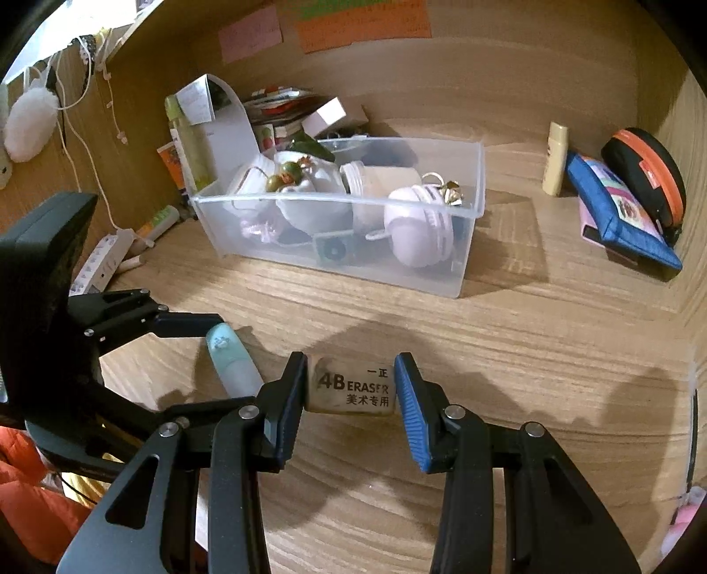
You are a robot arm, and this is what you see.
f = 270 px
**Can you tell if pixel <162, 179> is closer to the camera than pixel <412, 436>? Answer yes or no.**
No.

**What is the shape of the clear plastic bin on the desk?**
The clear plastic bin is rectangular with an open top.

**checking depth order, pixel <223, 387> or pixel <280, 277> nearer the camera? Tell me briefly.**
Pixel <223, 387> is in front.

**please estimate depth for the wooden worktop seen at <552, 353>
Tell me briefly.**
14.0 centimeters, roughly.

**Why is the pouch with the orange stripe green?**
The pouch with the orange stripe is not green; it is black.

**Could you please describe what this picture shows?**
The picture shows a black robotic gripper holding an eraser above a wooden desk, with a clear plastic bin of assorted items and several small objects behind it.

